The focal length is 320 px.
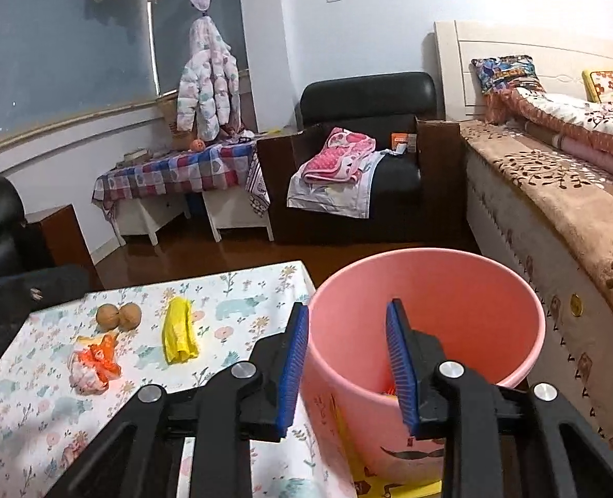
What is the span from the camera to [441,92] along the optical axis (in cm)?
159.7

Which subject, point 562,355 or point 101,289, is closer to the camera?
point 562,355

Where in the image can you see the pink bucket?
(526, 301)

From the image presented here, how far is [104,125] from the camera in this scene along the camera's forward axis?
1.794 metres

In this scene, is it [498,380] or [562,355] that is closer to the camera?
[498,380]

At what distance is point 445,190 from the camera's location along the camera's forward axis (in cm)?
123.9

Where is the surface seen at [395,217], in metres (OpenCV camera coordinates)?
(0.387, -0.138, 1.349)

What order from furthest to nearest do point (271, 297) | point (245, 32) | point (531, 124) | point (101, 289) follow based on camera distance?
point (245, 32) → point (101, 289) → point (531, 124) → point (271, 297)

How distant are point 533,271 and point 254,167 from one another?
1.239m

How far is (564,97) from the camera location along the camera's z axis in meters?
1.043

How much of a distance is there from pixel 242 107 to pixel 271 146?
0.848m

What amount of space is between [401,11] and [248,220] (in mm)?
1574

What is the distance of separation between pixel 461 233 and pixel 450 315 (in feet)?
3.582

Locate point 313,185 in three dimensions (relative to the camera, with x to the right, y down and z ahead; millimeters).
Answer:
(28, -272, 1360)

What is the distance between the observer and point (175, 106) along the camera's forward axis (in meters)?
1.690

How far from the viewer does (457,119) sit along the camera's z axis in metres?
1.560

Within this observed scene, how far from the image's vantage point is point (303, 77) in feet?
6.102

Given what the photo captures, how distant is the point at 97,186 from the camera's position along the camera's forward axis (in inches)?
71.57
